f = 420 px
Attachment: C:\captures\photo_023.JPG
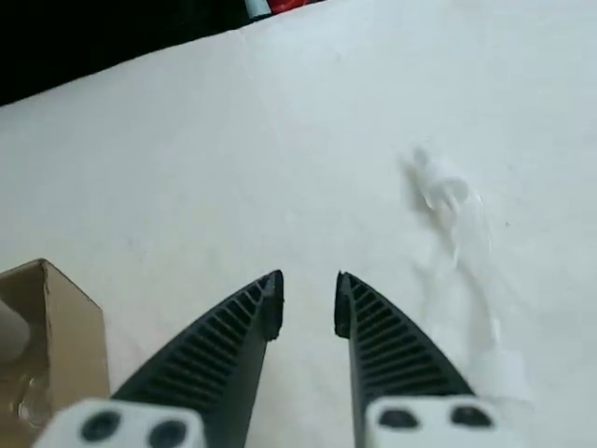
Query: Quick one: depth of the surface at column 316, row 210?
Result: 25.8 centimetres
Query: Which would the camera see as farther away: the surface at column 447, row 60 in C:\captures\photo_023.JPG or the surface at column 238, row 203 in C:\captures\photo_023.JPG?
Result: The surface at column 447, row 60 in C:\captures\photo_023.JPG
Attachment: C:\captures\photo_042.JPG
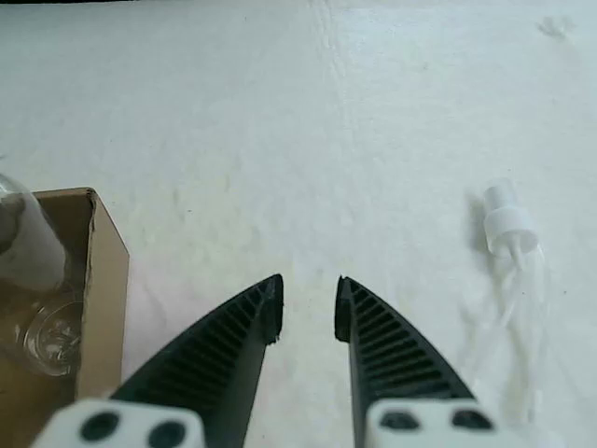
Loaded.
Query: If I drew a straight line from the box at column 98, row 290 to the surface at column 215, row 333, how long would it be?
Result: 8.0 centimetres
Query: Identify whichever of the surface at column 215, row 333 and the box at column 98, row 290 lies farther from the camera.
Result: The box at column 98, row 290
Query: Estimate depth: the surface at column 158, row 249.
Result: 21.9 centimetres
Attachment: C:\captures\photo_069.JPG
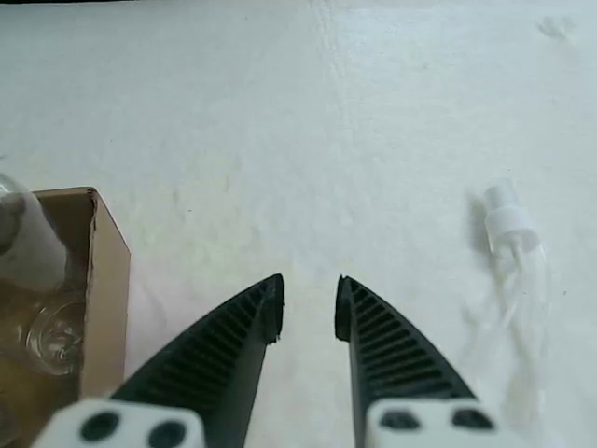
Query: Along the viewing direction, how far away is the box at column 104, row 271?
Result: 16.6 centimetres
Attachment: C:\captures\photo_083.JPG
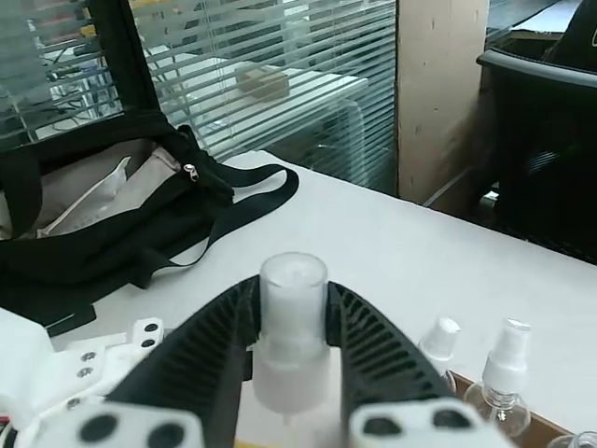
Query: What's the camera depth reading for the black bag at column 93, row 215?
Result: 52.1 centimetres
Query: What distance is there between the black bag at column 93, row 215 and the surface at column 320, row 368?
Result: 47.3 centimetres
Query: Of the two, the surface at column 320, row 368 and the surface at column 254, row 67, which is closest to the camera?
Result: The surface at column 320, row 368
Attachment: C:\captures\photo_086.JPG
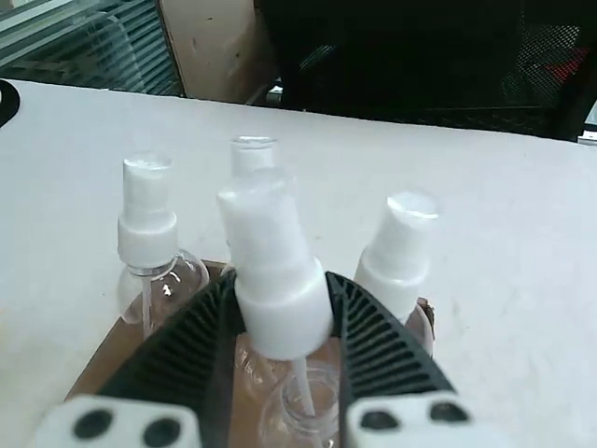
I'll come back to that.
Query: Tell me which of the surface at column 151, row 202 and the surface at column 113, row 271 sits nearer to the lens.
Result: The surface at column 151, row 202
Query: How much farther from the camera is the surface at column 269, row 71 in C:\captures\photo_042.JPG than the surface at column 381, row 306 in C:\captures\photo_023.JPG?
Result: 19.1 centimetres
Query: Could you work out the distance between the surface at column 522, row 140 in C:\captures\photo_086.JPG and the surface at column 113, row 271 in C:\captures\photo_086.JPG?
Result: 40.1 centimetres
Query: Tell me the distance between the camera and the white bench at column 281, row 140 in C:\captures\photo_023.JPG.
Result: 30.2 centimetres
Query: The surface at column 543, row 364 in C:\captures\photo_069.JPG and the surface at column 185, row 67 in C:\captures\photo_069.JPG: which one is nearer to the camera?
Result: The surface at column 543, row 364 in C:\captures\photo_069.JPG
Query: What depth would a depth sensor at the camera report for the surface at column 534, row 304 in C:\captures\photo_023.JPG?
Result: 20.4 centimetres
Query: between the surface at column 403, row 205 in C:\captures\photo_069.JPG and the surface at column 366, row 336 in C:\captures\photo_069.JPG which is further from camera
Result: The surface at column 403, row 205 in C:\captures\photo_069.JPG
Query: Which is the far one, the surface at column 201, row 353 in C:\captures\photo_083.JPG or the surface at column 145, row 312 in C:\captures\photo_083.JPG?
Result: The surface at column 145, row 312 in C:\captures\photo_083.JPG
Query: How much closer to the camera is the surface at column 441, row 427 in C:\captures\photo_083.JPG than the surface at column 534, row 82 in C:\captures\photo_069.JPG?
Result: 24.5 centimetres
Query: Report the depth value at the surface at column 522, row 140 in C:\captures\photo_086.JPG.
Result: 42.5 centimetres
